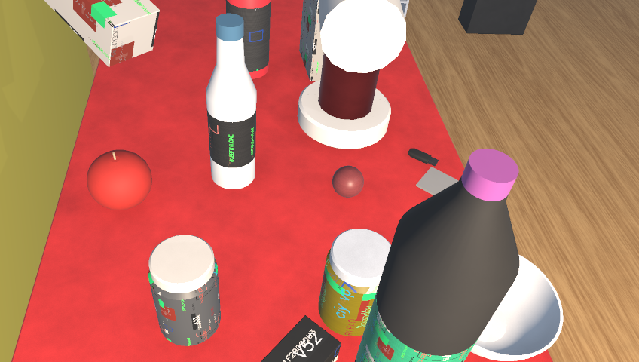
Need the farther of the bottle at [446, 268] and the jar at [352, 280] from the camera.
The jar

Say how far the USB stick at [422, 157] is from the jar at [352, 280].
~331 mm

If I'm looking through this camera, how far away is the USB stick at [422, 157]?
~778 mm

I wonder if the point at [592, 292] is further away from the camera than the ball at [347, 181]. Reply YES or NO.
YES

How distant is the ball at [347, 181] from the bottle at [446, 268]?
~356 mm

